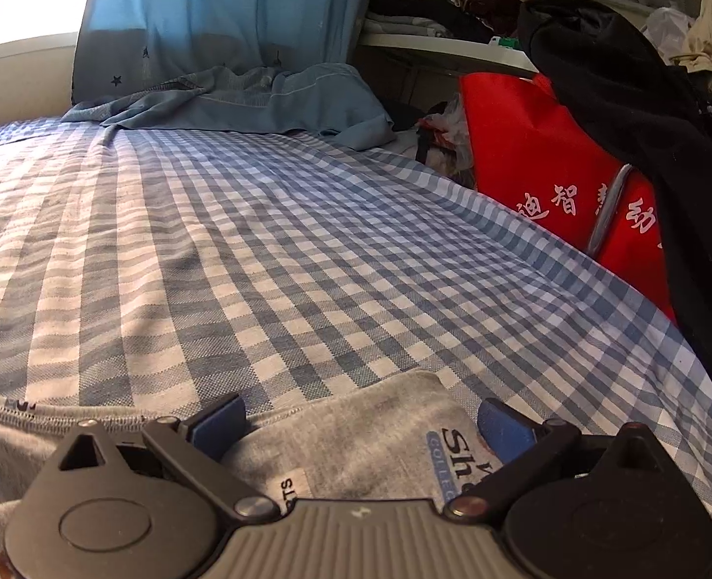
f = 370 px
How far from the camera would you say the blue checked bed sheet at <260, 266> is?
1: 27 centimetres
2: 46 centimetres
1
Now find how far the spot at <320, 23> is from the blue checked bed sheet at <260, 266>.
1: 65 centimetres
2: 119 centimetres
2
Say the depth of the spot at <578, 361>.
1: 26 centimetres
2: 40 centimetres
1
How far is the spot at <355, 354> from me, looking through this camera?
1: 42 centimetres
2: 87 centimetres
3: 179 centimetres
4: 21 centimetres
4
Distance of the spot at <196, 58> from the lens?
1: 166 centimetres
2: 94 centimetres
2
What's the z-distance of the spot at <410, 190> from the camera?
1: 29 centimetres
2: 59 centimetres
3: 15 centimetres
2
Now find how far the spot at <196, 58> is from the spot at <355, 354>.
1: 31 centimetres
2: 120 centimetres
3: 60 centimetres
2
Give the 3D distance separating the spot at <410, 190> and the spot at <578, 361>.
1: 41 centimetres
2: 24 centimetres
1
